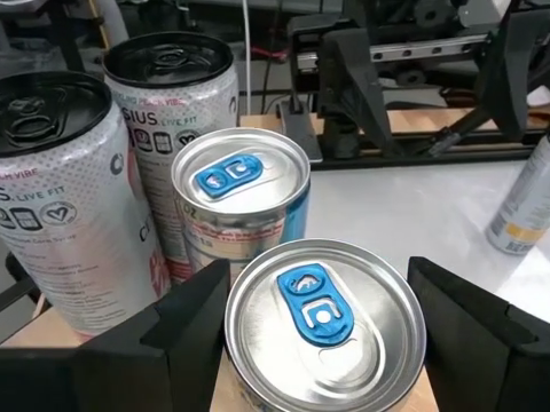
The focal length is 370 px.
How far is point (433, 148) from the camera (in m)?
0.585
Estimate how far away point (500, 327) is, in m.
0.065
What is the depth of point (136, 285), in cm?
16.9
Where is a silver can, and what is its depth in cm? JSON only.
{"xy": [324, 324], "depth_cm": 9.0}
